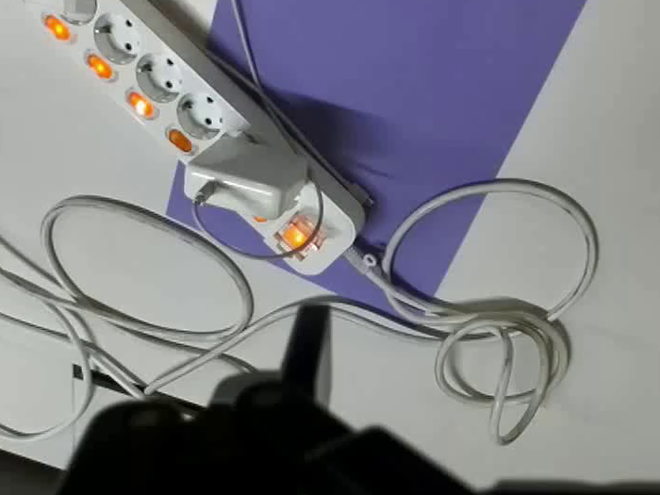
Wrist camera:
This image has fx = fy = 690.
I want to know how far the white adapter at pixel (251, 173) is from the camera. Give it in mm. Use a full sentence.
In this image, the depth of the white adapter at pixel (251, 173) is roughly 504 mm.
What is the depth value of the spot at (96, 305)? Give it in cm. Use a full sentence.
Relative to the camera, the spot at (96, 305) sits at a depth of 74.0 cm.
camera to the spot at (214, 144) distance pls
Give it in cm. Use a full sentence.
From the viewpoint of this photo, the spot at (214, 144) is 54.0 cm away.
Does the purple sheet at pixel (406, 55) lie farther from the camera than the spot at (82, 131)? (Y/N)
N
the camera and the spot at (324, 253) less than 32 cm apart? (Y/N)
N
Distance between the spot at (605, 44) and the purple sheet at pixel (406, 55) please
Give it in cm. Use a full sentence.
The direct distance between the spot at (605, 44) and the purple sheet at pixel (406, 55) works out to 14.8 cm.
